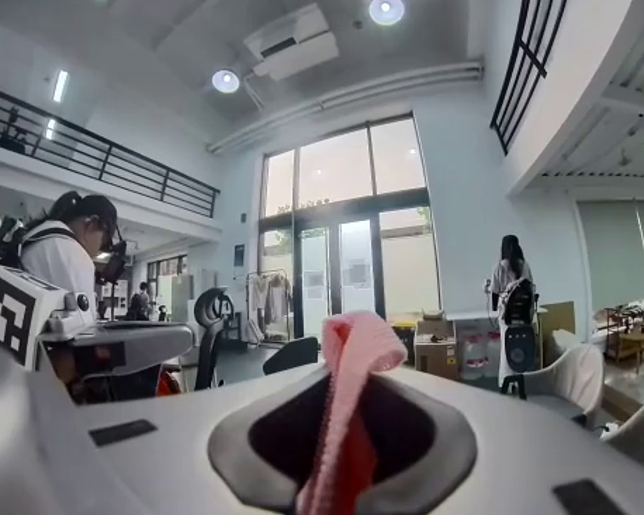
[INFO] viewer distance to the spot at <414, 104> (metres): 3.34
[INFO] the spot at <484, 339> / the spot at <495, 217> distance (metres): 1.82
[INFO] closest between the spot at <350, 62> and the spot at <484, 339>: spot at <484, 339>
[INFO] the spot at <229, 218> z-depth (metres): 4.78
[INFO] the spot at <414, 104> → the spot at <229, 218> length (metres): 4.62
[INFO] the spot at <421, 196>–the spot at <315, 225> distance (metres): 2.04
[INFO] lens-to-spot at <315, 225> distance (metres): 4.14
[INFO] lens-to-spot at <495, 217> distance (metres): 2.53
